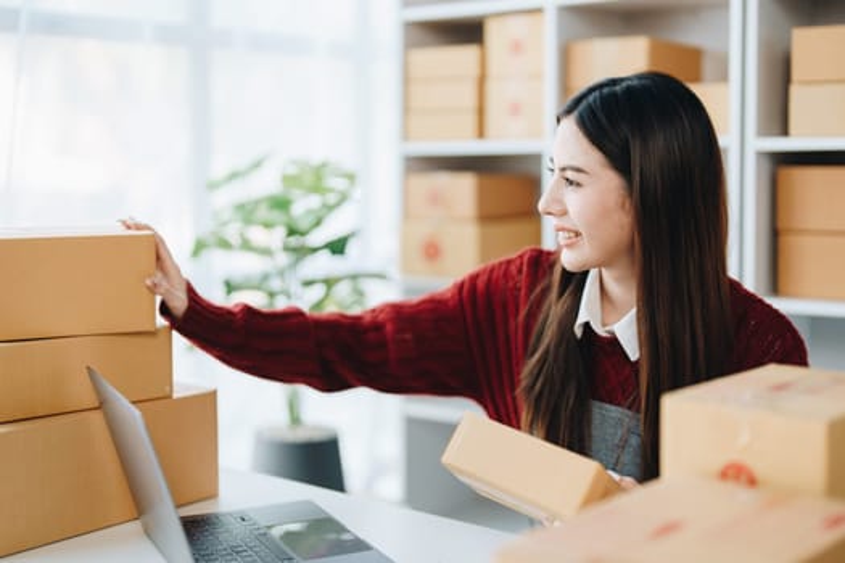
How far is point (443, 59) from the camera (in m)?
3.000
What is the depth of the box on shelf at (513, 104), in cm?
292.0
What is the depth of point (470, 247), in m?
3.010
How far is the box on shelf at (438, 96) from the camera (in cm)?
300.6
